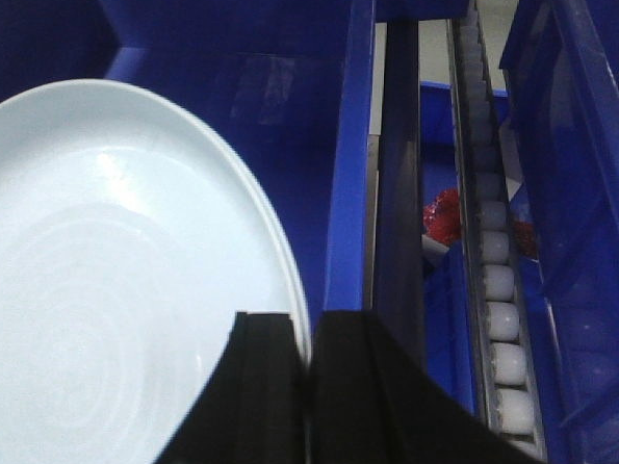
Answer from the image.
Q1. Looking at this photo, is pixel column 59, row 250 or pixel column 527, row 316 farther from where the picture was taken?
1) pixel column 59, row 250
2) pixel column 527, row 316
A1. 2)

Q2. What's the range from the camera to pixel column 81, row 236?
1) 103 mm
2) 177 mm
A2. 2)

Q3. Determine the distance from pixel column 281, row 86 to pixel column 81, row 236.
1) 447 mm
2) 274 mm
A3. 1)

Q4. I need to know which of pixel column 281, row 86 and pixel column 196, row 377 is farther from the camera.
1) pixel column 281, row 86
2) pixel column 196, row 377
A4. 1)

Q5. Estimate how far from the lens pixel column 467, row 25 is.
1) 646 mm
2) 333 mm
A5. 1)

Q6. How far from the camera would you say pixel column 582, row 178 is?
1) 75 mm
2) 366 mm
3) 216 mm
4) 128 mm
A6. 2)

